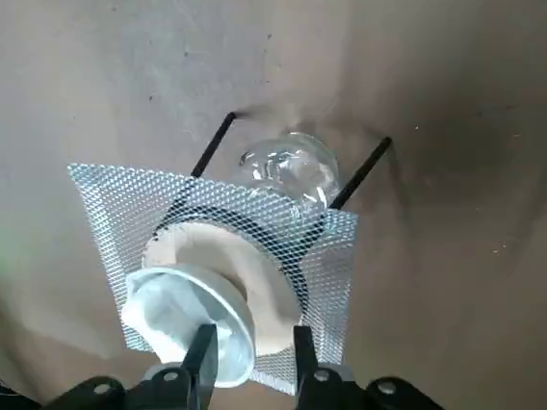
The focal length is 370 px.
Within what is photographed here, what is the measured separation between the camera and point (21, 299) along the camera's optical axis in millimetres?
554

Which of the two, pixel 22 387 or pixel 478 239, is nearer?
pixel 478 239

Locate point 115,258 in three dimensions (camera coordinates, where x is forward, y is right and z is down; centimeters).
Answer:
(18.7, -8.0, 2.7)

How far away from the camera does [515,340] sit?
287 millimetres

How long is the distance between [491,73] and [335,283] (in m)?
0.150

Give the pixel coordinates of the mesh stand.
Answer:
(328, 269)

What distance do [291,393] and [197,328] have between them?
8.5 centimetres

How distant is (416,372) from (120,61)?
369 millimetres

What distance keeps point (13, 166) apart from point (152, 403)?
0.396 m

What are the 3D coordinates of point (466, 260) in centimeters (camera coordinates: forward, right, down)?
(26.6, 13.9, 4.0)

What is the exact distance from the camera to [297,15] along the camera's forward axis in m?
0.221

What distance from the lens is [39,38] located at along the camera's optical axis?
29.5 cm

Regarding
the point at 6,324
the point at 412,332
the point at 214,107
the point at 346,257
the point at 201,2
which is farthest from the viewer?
the point at 6,324

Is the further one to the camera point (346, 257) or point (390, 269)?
point (390, 269)

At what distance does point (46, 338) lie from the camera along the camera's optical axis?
0.597 m

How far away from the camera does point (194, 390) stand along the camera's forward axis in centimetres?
11.2

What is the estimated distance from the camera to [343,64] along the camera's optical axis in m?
0.226

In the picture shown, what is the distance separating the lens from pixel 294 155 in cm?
24.0
